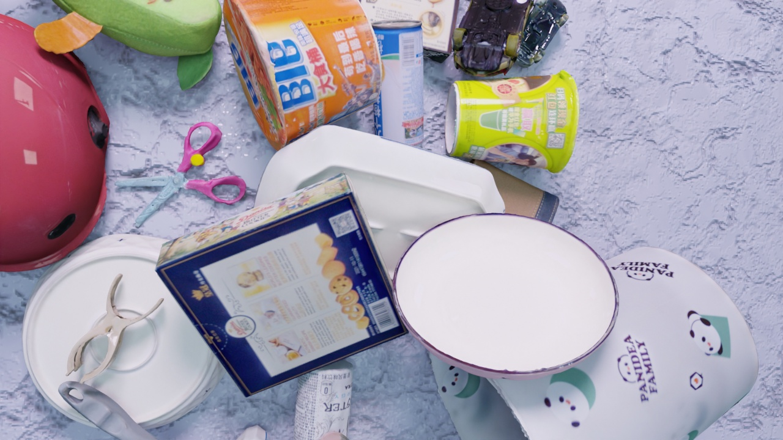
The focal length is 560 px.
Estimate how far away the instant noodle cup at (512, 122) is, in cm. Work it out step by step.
Opposite edges: (445, 122), (578, 122)
Real size parallel to the image plane: about 14.4 cm
Apparent size = 578 - 445 = 133 px
Depth = focal length * real size / apparent size = 560 * 14.4 / 133 = 60.6 cm
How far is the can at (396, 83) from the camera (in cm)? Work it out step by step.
Opposite edges: (397, 20), (400, 142)
Real size parallel to the image plane: about 12.8 cm
Apparent size = sqrt((400 - 397)^2 + (142 - 20)^2) = 122 px
Depth = focal length * real size / apparent size = 560 * 12.8 / 122 = 58.8 cm
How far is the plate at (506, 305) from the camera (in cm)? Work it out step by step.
Opposite edges: (393, 293), (617, 293)
Real size parallel to the image plane: about 20.0 cm
Apparent size = 617 - 393 = 224 px
Depth = focal length * real size / apparent size = 560 * 20.0 / 224 = 50.0 cm
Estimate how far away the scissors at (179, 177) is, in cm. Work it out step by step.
Opposite edges: (116, 184), (221, 135)
Real size parallel to the image plane: about 12.2 cm
Apparent size = sqrt((221 - 116)^2 + (184 - 135)^2) = 116 px
Depth = focal length * real size / apparent size = 560 * 12.2 / 116 = 58.9 cm
